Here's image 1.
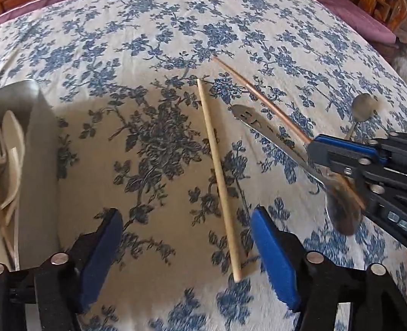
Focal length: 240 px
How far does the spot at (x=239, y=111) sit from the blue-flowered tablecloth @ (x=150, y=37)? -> 0.174m
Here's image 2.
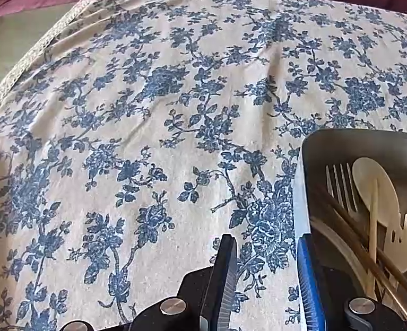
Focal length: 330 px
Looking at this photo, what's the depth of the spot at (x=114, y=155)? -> 0.297m
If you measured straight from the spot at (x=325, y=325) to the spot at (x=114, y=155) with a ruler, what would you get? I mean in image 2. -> 0.257m
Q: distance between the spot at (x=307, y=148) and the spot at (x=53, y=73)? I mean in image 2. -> 0.353m
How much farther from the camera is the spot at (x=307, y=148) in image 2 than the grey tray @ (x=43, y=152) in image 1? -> 0.078m
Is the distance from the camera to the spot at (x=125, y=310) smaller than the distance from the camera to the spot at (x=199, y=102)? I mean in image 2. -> yes
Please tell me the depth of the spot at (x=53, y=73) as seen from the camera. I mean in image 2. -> 0.403m
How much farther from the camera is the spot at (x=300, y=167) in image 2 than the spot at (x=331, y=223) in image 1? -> 0.036m
